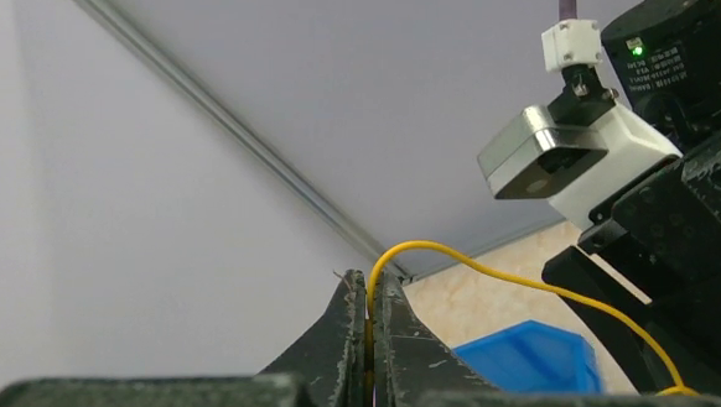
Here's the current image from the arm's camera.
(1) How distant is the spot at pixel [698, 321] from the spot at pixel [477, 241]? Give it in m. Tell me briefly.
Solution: roughly 0.814m
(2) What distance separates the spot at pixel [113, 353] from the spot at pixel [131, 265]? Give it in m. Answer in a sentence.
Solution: I get 0.127m.
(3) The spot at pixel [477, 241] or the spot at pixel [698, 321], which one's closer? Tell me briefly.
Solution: Should be the spot at pixel [698, 321].
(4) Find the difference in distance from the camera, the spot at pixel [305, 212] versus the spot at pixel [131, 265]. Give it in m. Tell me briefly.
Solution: By about 0.288m.
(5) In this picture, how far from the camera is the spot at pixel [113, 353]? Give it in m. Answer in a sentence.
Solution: Its depth is about 0.699m.
